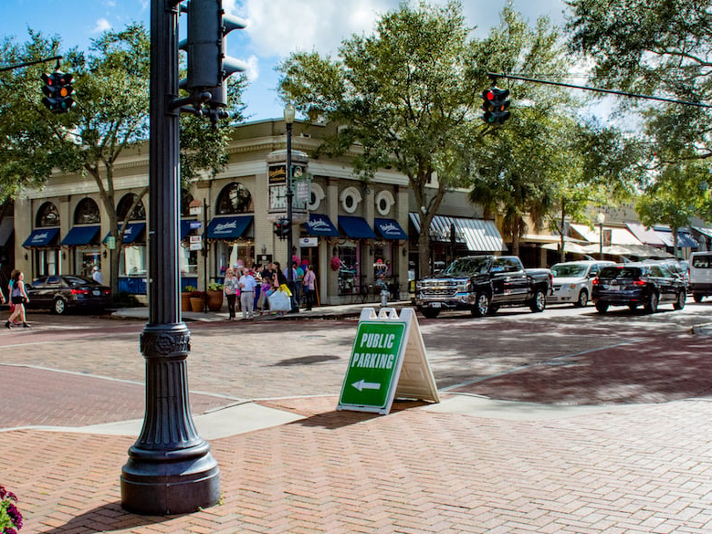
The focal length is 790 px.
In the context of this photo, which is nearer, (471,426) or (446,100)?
(471,426)

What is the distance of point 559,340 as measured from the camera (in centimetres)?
1710

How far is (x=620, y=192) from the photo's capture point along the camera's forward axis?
89.3ft

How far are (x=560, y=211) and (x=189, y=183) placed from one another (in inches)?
974

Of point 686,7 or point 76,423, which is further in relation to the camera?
point 686,7

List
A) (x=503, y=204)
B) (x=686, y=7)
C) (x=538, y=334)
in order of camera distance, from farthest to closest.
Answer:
(x=503, y=204) → (x=686, y=7) → (x=538, y=334)

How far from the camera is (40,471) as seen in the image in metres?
6.68

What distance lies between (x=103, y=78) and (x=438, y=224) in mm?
19105

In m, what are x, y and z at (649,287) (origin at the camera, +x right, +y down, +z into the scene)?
(9.66, 0.66, 25.96)

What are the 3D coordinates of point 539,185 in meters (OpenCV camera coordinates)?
(8.07, -3.58, 34.81)

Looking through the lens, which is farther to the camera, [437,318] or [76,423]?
[437,318]

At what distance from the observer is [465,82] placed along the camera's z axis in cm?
2919

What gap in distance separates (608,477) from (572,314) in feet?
66.6

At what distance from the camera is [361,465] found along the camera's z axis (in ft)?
22.2

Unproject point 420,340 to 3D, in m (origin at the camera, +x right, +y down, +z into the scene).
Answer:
(0.78, 0.88, 9.57)

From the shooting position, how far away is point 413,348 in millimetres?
9592

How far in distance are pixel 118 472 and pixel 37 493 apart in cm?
74

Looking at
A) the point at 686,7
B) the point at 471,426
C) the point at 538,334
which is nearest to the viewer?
the point at 471,426

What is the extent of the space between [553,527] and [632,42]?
22246 mm

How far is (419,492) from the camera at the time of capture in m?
5.87

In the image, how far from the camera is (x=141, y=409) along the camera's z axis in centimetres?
971

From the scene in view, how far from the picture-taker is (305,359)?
568 inches

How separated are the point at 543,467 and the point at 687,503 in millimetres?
1290
